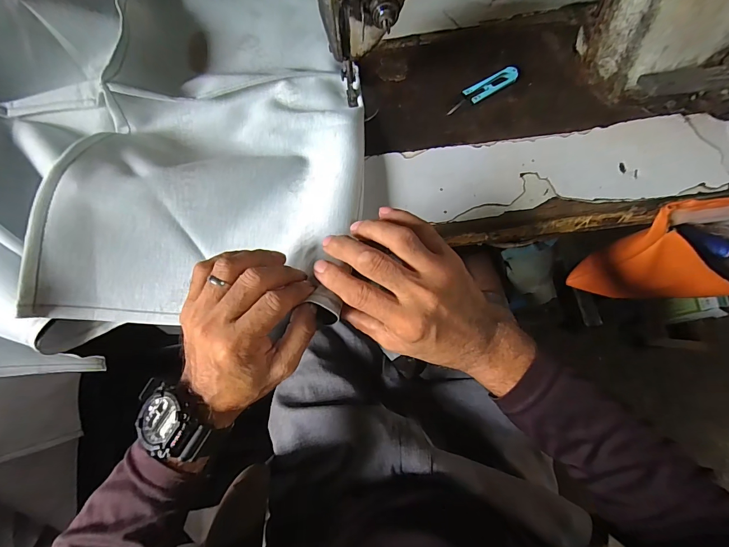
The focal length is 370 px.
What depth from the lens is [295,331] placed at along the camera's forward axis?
11.36 inches

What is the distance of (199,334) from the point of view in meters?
0.26

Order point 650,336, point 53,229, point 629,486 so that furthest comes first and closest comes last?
point 650,336, point 53,229, point 629,486

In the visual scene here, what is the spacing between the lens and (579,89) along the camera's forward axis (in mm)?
442

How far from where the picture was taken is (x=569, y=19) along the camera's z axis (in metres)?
0.48

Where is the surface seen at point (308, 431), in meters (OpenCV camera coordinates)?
(-0.075, 0.211, 0.487)

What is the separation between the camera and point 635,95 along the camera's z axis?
0.41 m

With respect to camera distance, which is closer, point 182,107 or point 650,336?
point 182,107

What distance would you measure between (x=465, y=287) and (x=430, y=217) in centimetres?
11.2

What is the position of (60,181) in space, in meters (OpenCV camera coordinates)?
(-0.270, -0.081, 0.326)

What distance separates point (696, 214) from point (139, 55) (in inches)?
25.83

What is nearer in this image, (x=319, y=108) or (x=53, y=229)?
(x=53, y=229)

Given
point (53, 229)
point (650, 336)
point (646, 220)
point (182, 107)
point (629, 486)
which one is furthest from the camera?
point (650, 336)

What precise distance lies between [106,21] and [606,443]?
743 mm

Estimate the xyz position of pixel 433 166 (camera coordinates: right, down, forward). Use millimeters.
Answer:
(76, -118, 402)

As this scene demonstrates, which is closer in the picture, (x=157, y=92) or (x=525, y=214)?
(x=525, y=214)

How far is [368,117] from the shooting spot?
0.44m

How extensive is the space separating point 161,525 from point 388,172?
375 mm

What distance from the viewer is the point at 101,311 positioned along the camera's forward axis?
0.34 metres

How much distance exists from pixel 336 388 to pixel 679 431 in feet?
3.31

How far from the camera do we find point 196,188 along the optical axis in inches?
14.25

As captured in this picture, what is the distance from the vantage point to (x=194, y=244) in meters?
0.36

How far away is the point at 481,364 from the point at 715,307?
0.99 metres
